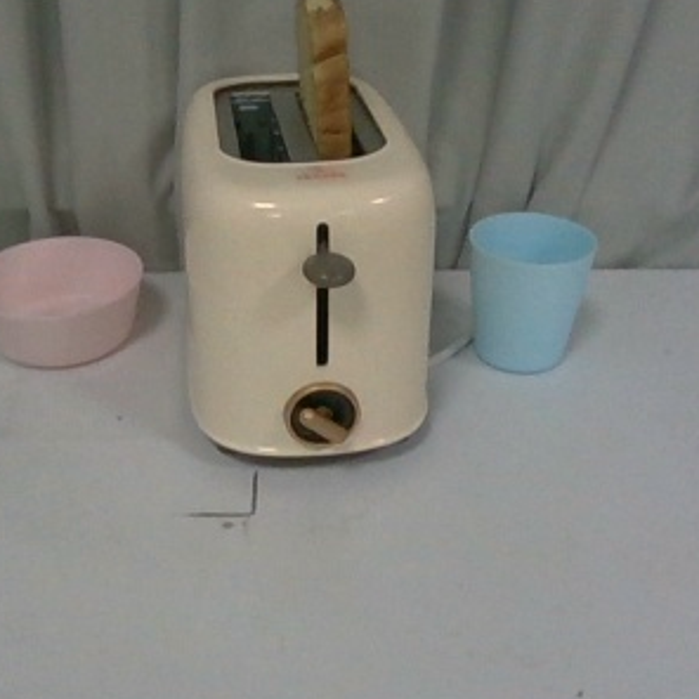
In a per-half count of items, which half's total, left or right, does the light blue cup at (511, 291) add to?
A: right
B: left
A
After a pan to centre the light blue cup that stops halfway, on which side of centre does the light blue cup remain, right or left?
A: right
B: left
A
